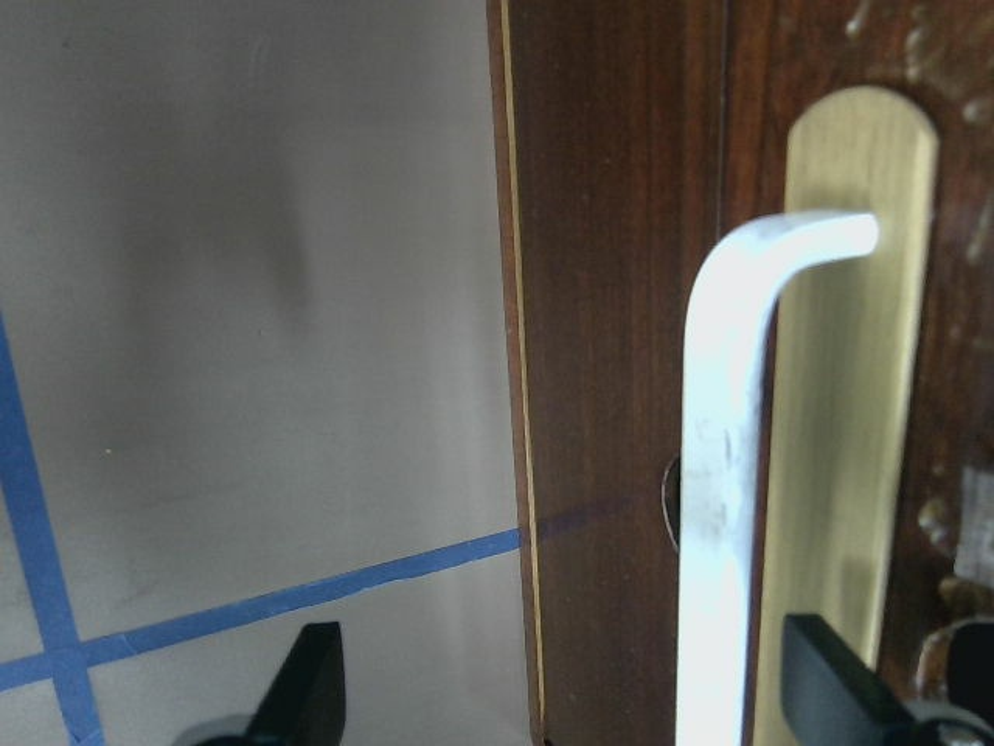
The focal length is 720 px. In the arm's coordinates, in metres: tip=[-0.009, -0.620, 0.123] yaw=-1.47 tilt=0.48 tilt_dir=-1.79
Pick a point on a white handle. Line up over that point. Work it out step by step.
White handle: pixel (722, 515)
Spot straight below the gripper: (386, 455)
Error right in the image ~ 0.018 m
Error up in the image ~ 0.037 m, after correcting for the viewing angle (in raw pixels, the point is below the landing spot)
Image right, in the arm's axes = (cos(yaw), sin(yaw)) = (cos(-1.47), sin(-1.47)) = (0.101, -0.995)
Image up, in the arm's axes = (-sin(yaw), cos(yaw)) = (0.995, 0.101)
Move = error right * image right + error up * image up = 0.018 * (0.101, -0.995) + 0.037 * (0.995, 0.101) = (0.039, -0.014) m
Goal = tip + move = (-0.009, -0.620) + (0.039, -0.014) = (0.030, -0.634) m
Length of the move = sqrt(0.039**2 + (-0.014)**2) = 0.041 m
Lined up before the move (within 0.02 m)? 0.041 >= 0.02, so no
